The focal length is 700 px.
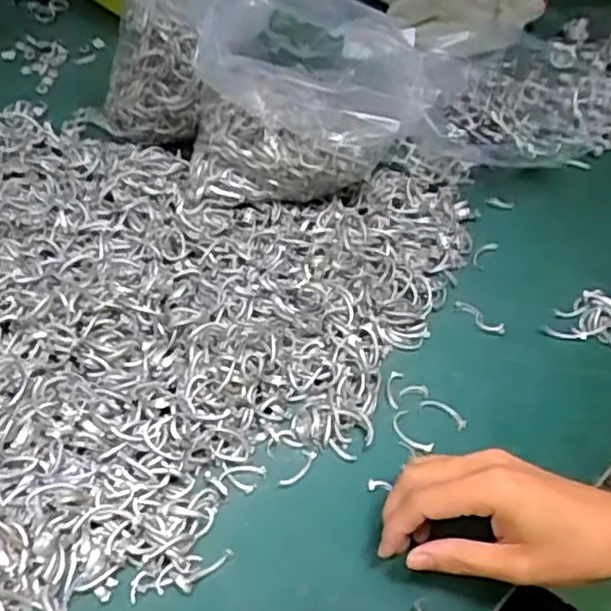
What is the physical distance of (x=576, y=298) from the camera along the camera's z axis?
0.54 meters

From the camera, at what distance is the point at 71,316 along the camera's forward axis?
44.2 cm

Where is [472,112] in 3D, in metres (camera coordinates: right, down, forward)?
(0.140, -0.162, 0.608)

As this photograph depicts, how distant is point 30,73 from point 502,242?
0.47 m

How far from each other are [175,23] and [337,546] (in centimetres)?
40.9

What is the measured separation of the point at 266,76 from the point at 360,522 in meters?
0.31

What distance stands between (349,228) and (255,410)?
0.549ft

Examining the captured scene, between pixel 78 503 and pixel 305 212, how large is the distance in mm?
287

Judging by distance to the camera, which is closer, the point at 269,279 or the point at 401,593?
the point at 401,593

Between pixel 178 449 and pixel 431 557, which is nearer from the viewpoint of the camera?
pixel 431 557

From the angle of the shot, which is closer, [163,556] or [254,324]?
[163,556]

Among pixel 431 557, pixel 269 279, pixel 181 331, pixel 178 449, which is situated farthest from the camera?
pixel 269 279

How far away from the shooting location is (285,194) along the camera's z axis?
0.55m

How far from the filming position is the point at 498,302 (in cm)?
53.6

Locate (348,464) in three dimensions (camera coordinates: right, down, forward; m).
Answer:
(0.026, 0.097, 0.426)

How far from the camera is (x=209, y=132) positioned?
21.86 inches

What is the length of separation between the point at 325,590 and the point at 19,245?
13.00 inches

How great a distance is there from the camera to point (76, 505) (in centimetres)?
37.3

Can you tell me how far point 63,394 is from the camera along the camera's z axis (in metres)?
0.42

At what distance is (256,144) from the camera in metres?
0.53

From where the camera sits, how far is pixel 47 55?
2.312 ft

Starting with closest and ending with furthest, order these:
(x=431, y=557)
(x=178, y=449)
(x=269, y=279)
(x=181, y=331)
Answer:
(x=431, y=557) → (x=178, y=449) → (x=181, y=331) → (x=269, y=279)

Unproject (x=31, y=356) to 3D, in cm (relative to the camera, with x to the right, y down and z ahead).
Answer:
(-17.2, 3.2, 42.8)
